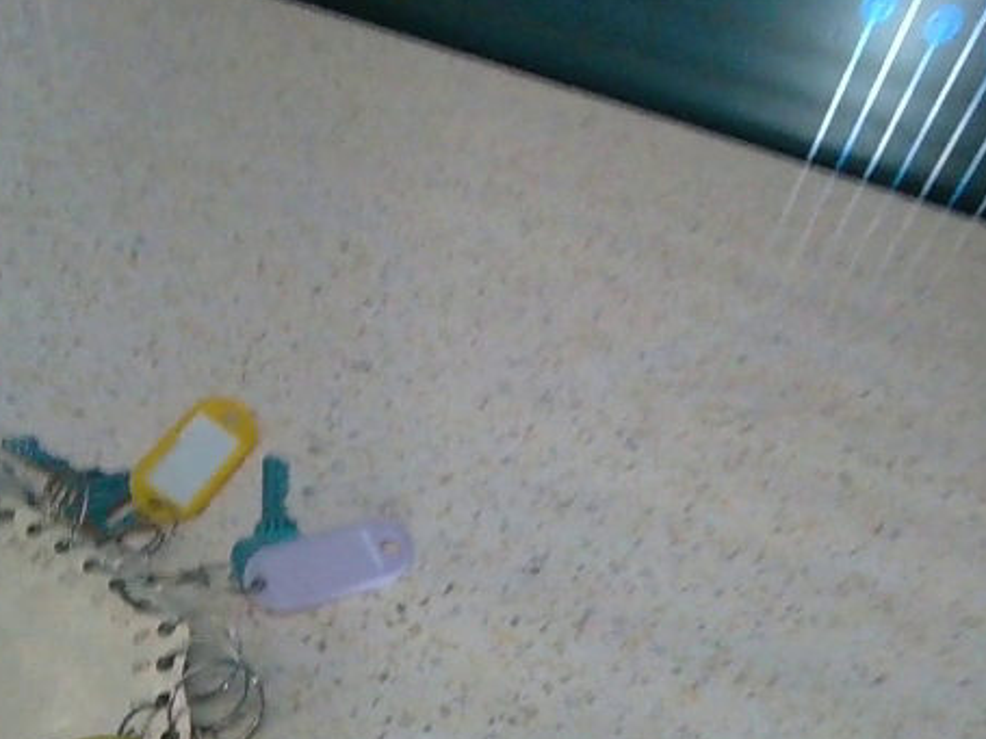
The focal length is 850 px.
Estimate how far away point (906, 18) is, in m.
0.461
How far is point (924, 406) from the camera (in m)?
0.364
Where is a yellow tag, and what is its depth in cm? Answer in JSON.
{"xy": [193, 456], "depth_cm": 25.8}
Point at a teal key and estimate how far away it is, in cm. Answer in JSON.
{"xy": [267, 503], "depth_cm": 25.8}
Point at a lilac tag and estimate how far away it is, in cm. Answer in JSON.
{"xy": [330, 564], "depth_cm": 24.6}
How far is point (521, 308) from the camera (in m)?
0.350
